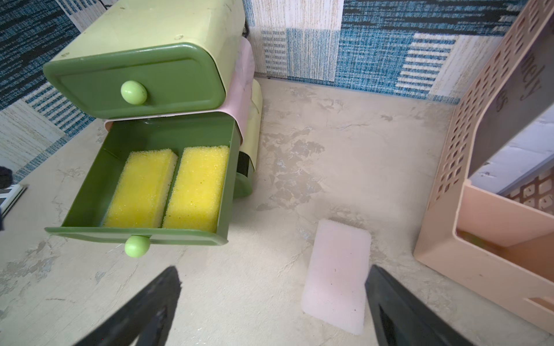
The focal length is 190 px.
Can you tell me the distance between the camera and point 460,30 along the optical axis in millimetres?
350

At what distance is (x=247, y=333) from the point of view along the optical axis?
0.246m

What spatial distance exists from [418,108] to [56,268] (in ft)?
2.377

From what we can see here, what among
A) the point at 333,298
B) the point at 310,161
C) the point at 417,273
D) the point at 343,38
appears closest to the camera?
the point at 333,298

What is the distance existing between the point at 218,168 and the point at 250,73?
0.586 ft

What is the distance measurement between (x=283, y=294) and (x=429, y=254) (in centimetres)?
18.4

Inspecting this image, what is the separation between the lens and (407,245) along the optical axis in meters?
0.277

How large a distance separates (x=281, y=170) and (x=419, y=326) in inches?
12.22

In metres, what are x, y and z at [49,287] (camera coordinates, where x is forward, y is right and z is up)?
(0.306, -0.362, -0.171)

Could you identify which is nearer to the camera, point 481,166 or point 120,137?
point 481,166

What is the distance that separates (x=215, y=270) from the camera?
0.953 feet

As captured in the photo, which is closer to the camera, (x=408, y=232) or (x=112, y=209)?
(x=112, y=209)

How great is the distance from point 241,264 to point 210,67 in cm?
24.8

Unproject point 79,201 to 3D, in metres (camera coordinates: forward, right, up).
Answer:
(0.242, -0.249, -0.033)

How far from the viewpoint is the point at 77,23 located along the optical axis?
511 mm

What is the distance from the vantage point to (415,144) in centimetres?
36.5

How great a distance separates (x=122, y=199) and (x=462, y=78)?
2.085ft

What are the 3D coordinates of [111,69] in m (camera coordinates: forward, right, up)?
(0.210, -0.182, 0.106)

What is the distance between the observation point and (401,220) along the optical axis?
11.67 inches

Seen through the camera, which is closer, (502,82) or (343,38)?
(502,82)

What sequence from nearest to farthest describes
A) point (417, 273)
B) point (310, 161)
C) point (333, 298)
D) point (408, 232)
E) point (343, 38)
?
point (333, 298) < point (417, 273) < point (408, 232) < point (310, 161) < point (343, 38)

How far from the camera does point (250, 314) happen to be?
0.841 feet

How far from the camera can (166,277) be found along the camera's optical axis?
8.7cm
